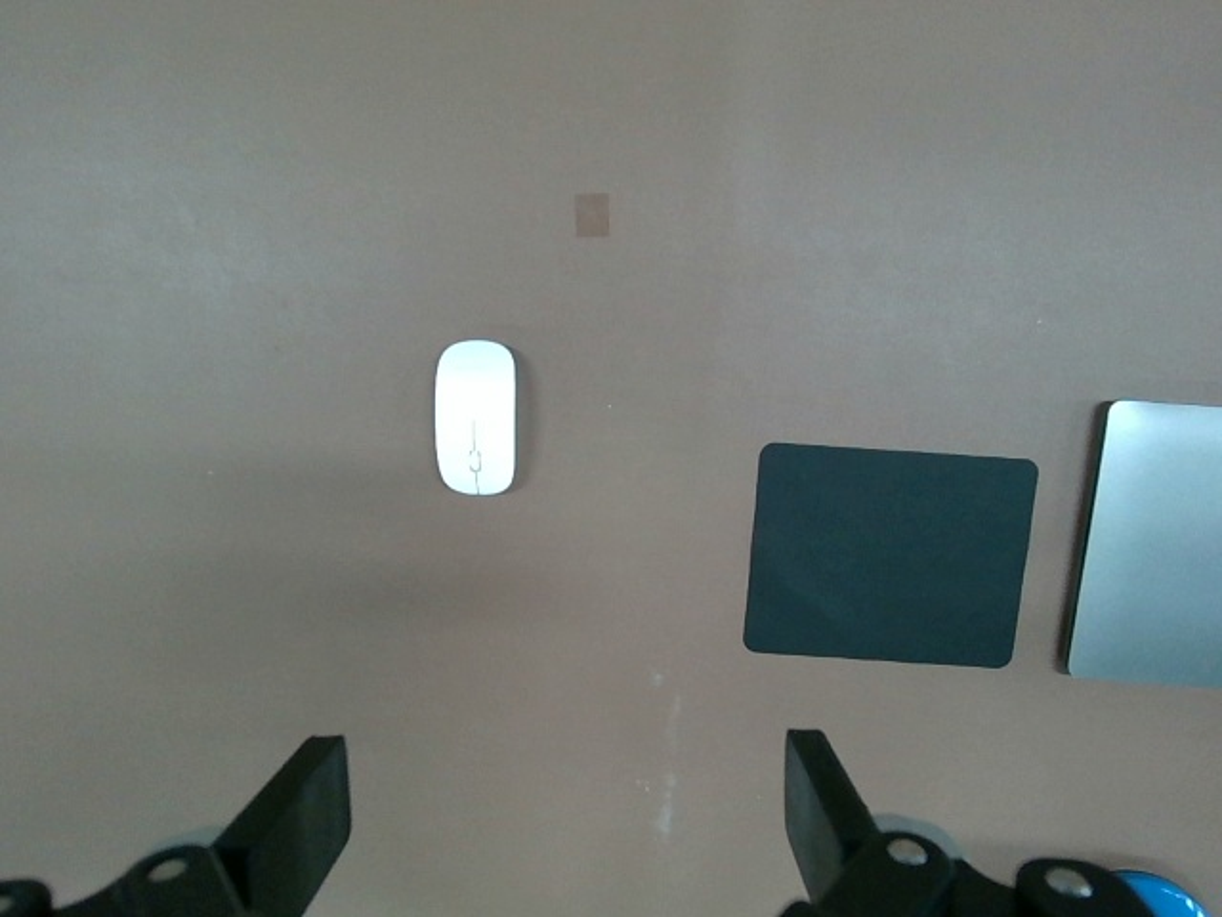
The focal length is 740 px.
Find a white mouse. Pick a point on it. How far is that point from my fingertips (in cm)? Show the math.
Where the fingertips would meet: pixel (570, 746), depth ≈ 16.4 cm
White mouse: pixel (478, 373), depth ≈ 53.6 cm
Ahead = object depth − fingertip depth = 53.6 − 16.4 = 37.2 cm
Right of the fingertips ≈ -9.0 cm
Down from the fingertips ≈ -13.0 cm
Total distance = √(ahead² + right² + down²) = √(37.2² + (-9.0)² + (-13.0)²) = 40.4 cm
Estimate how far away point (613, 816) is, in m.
0.596
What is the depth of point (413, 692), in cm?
58.5
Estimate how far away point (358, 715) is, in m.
0.589
